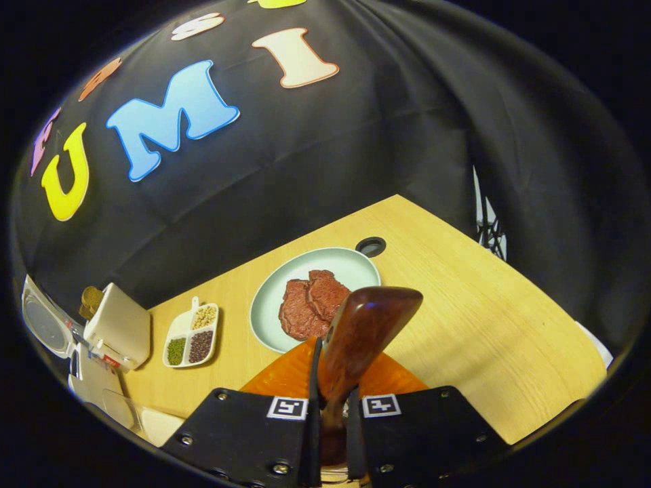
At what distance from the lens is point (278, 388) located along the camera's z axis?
77 millimetres

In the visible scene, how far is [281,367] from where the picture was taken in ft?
0.315

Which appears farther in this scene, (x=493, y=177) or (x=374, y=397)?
(x=493, y=177)

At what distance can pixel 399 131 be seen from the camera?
483 mm

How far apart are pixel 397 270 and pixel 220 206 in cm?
44.8

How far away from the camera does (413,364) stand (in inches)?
6.93

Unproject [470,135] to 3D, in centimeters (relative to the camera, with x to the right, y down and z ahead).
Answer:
(37.7, -32.8, 41.0)

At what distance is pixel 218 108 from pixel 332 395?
24.18 inches

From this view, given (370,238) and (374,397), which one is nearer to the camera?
(374,397)

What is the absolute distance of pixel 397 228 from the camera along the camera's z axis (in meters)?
0.367

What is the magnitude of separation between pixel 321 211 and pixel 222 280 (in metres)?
0.314

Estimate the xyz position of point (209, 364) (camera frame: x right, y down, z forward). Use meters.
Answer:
(-0.181, 0.209, 0.254)

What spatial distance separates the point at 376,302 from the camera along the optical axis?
2.64 inches

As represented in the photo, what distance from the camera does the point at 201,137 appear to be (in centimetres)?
41.3

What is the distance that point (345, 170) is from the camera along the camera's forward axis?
0.534m

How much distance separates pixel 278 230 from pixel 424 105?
1.842 feet

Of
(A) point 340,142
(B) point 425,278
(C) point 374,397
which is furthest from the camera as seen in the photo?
(A) point 340,142

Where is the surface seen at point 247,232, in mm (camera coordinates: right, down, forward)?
(-206, -34, 549)

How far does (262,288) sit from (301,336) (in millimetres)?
123

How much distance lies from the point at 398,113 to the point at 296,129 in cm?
27.4

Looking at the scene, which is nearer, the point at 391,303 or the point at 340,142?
the point at 391,303

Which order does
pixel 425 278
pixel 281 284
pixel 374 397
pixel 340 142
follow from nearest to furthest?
1. pixel 374 397
2. pixel 425 278
3. pixel 281 284
4. pixel 340 142

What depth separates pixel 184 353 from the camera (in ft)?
0.878
